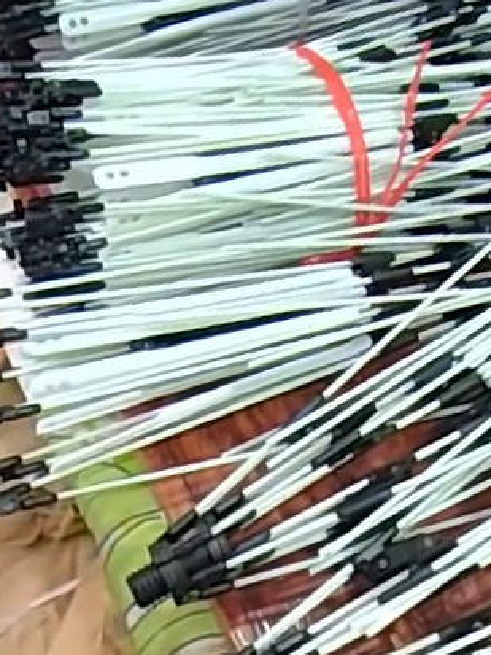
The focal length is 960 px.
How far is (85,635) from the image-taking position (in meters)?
0.607

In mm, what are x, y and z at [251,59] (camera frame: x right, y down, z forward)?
(3, -131, 462)

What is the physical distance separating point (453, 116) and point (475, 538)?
0.194 meters

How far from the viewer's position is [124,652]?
1.950 feet

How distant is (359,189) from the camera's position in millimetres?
427

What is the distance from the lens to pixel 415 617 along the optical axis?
1.140ft

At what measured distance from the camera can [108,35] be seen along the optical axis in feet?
1.659

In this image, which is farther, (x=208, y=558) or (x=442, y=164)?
(x=442, y=164)

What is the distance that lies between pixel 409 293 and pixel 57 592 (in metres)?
0.474

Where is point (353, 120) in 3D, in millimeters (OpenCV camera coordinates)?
(49, -94, 425)

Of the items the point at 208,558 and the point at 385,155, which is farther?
the point at 385,155

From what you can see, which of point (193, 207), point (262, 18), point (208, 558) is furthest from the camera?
point (262, 18)

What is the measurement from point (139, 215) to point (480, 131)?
166 millimetres

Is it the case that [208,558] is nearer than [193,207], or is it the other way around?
[208,558]

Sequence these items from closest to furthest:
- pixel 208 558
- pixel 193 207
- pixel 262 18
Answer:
pixel 208 558 → pixel 193 207 → pixel 262 18

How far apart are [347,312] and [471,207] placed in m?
0.088

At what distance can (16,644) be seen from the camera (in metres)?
0.788

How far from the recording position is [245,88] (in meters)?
0.436

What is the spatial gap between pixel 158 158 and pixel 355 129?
9.0cm

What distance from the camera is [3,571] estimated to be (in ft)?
2.798

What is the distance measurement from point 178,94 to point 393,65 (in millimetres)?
102

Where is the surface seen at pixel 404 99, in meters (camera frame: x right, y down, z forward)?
(0.071, -0.103, 0.422)

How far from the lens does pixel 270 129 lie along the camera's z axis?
0.422m
